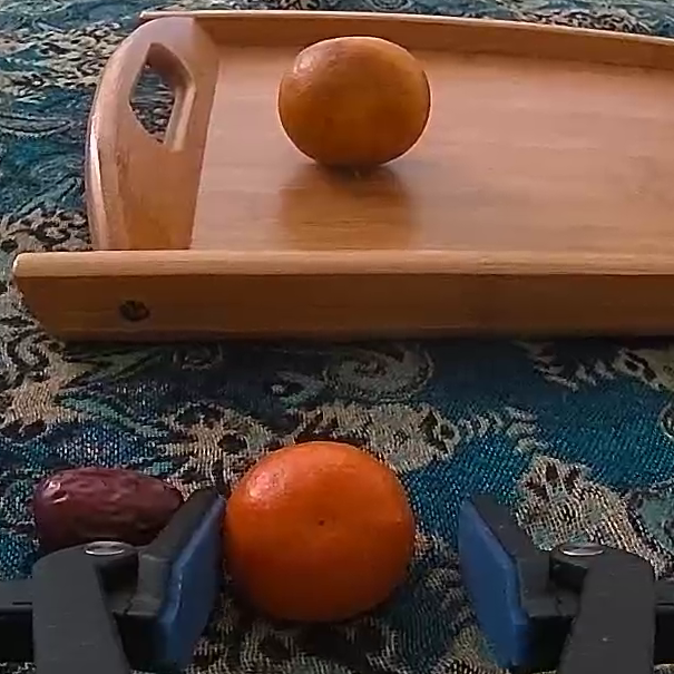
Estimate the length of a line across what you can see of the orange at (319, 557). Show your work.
Physical size ≈ 3.3 cm
Opposite edges: (319, 442), (319, 621)
Size in the image = 621 - 442 = 179 px
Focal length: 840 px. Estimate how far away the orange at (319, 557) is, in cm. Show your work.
Distance = focal length · physical size / size in the image = 840 · 3.3 / 179 = 15.5 cm
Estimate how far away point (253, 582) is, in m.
0.14
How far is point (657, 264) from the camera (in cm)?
21.9
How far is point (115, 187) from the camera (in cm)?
23.0
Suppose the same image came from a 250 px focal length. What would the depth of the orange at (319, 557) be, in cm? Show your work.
Distance = focal length · physical size / size in the image = 250 · 3.3 / 179 = 4.6 cm
